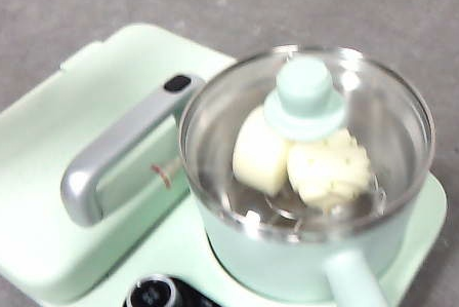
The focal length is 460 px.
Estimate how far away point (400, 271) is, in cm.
33.2
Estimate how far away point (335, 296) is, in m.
0.26
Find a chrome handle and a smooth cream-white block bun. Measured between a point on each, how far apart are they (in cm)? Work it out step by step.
Chrome handle: pixel (166, 102), depth: about 33.6 cm
Smooth cream-white block bun: pixel (259, 150), depth: about 31.0 cm
Gap in the image plane: about 7.9 cm
Depth gap = 33.6 - 31.0 = 2.6 cm
Straight-line distance = sqrt(gap in the image plane^2 + depth gap^2) = sqrt(7.9^2 + 2.6^2) = 8.3 cm
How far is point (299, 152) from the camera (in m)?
0.30
